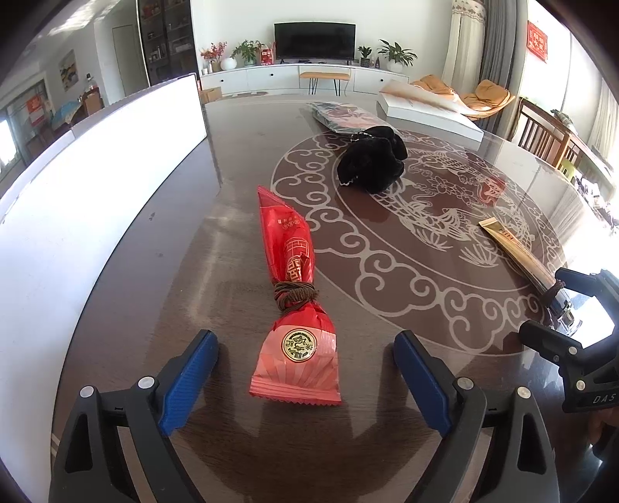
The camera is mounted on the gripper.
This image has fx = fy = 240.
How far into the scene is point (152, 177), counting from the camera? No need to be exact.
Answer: 20 cm
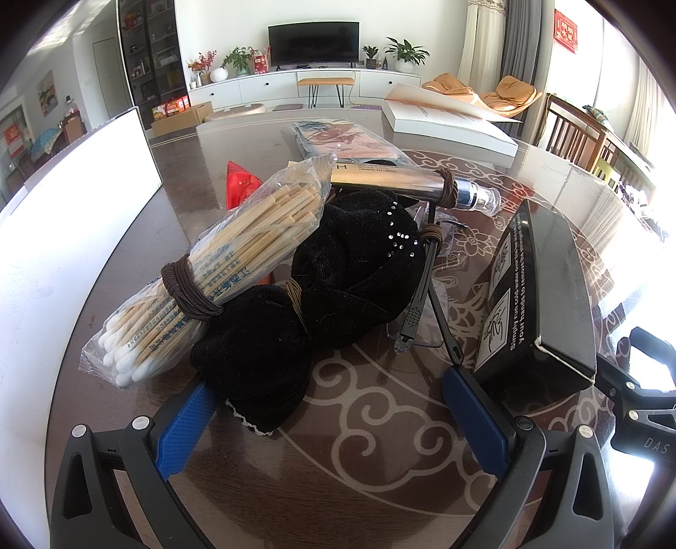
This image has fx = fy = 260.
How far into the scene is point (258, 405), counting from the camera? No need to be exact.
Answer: 9 cm
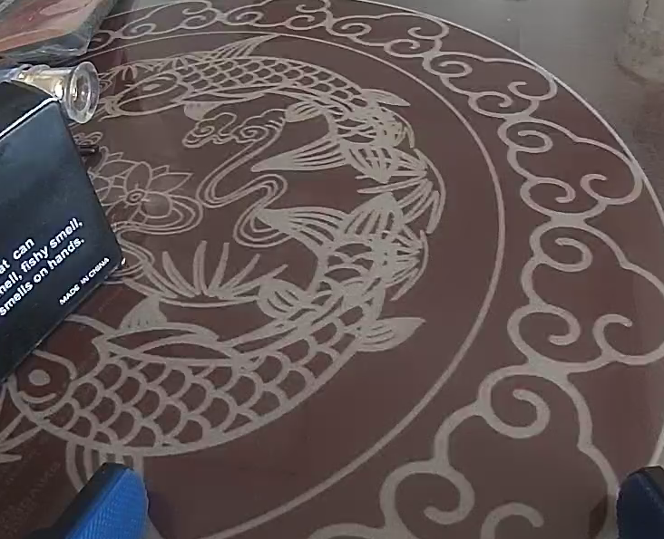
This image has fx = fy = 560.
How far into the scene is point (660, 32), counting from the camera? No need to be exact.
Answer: 25 cm
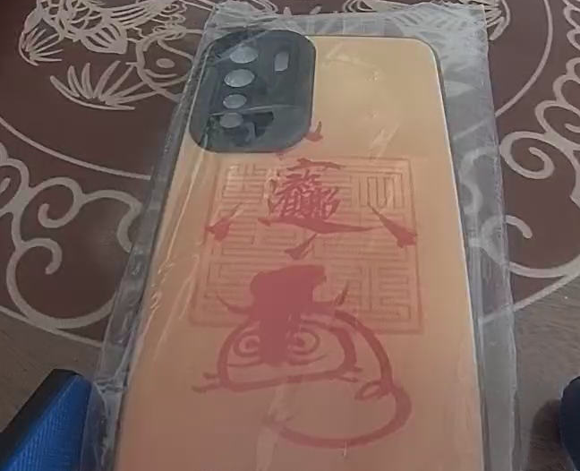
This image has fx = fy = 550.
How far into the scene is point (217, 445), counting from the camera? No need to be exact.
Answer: 10 cm
